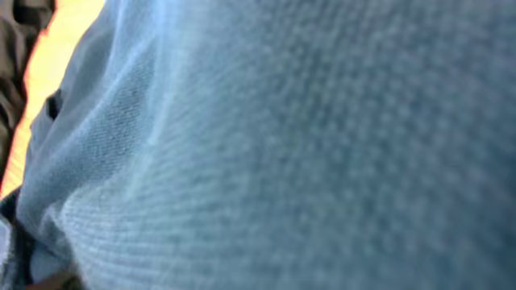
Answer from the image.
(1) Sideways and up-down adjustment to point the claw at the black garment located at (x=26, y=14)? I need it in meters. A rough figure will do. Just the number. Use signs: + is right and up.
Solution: -0.30, +0.08
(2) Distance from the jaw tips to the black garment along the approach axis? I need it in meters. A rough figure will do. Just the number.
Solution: 0.30
